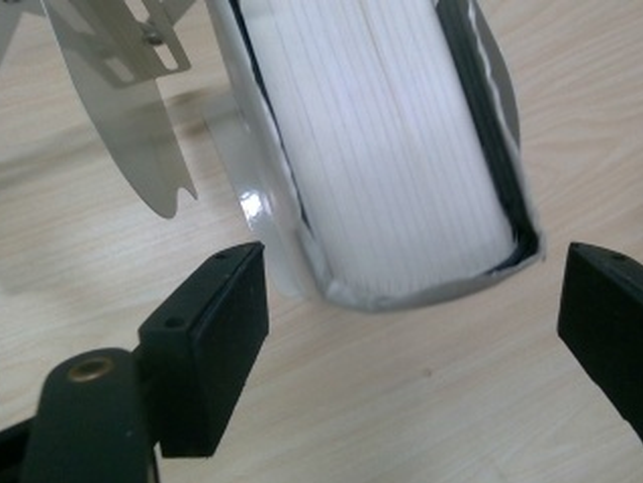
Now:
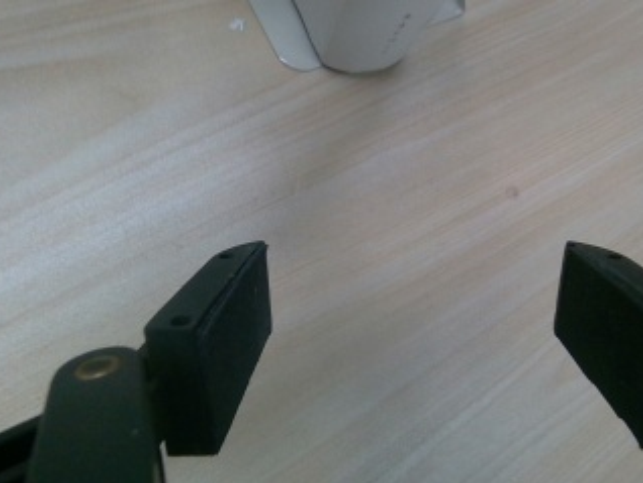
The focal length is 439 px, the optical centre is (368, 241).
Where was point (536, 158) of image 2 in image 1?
[449, 347]
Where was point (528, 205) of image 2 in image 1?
[439, 381]
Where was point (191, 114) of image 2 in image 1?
hidden
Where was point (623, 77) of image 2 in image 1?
[530, 281]
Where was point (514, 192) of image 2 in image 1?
[429, 372]
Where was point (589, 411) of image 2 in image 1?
out of view
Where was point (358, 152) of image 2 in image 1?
[320, 348]
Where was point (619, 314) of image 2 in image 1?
on the gripper
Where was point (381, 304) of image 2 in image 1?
[325, 447]
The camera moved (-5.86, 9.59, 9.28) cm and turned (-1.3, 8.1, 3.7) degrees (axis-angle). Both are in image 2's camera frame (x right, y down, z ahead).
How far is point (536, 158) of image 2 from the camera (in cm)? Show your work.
In image 1: (449, 347)
Lens distortion: small
Corrected for the turn = (449, 347) rotated by (1.3, -8.1, -3.7) degrees = (392, 331)
Disparity in y = 331 − 158 = 173 px
Pixels from centre = 331 − 241 = 90 px
Depth = (focal length × move down − pixels from centre × move ahead) ÷ disparity = (439 × 9.59 − 90 × 9.28) ÷ 173 = (4210.01 − 835.2) ÷ 173 = 3374.81 ÷ 173 = 19.5 cm
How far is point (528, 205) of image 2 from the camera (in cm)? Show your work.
In image 1: (439, 381)
Lens distortion: small
Corrected for the turn = (439, 381) rotated by (1.3, -8.1, -3.7) degrees = (384, 365)
Disparity in y = 365 − 205 = 160 px
Pixels from centre = 365 − 241 = 124 px
Depth = (focal length × move down − pixels from centre × move ahead) ÷ disparity = (439 × 9.59 − 124 × 9.28) ÷ 160 = (4210.01 − 1150.72) ÷ 160 = 3059.29 ÷ 160 = 19.1 cm
